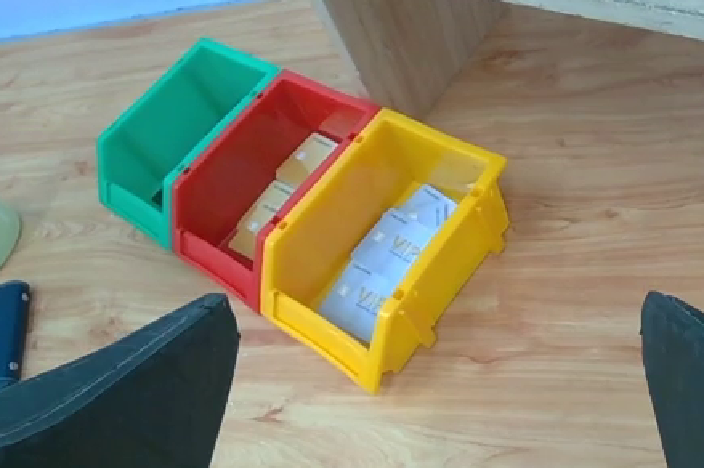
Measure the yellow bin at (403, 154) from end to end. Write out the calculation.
Physical span ≈ 18.0 cm
Opposite edges: (310, 345), (457, 141)
Span in the image = √((457 − 310)² + (345 − 141)²) = 251 px
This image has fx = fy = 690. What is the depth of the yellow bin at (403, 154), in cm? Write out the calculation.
Depth = focal length × physical span / span in the image = 690 × 18.0 / 251 = 49.5 cm
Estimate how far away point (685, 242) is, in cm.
49.0
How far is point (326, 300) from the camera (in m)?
0.542
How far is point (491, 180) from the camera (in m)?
0.469
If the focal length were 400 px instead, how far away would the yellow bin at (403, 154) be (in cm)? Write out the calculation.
Depth = focal length × physical span / span in the image = 400 × 18.0 / 251 = 28.7 cm
